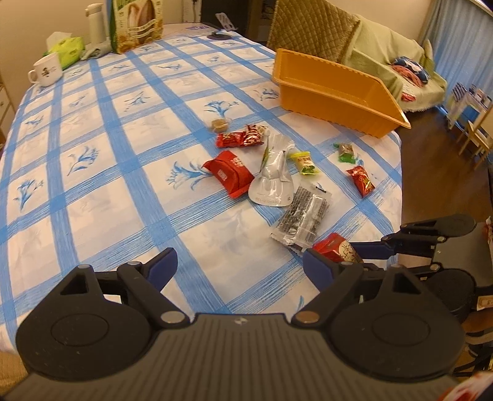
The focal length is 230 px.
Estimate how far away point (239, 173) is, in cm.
26.4
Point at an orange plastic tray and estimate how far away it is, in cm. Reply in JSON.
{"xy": [344, 101], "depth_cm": 32.8}
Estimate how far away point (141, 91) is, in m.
0.404
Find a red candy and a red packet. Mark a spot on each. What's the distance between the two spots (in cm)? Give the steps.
Red candy: at (358, 173), depth ≈ 29.9 cm
Red packet: at (226, 167), depth ≈ 26.5 cm
Difference in the image plane ≈ 18.5 cm
Depth difference = 29.9 - 26.5 = 3.4 cm
Total distance = sqrt(difference in the image plane^2 + depth difference^2) = sqrt(18.5^2 + 3.4^2) = 18.8 cm
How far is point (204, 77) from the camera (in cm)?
45.4
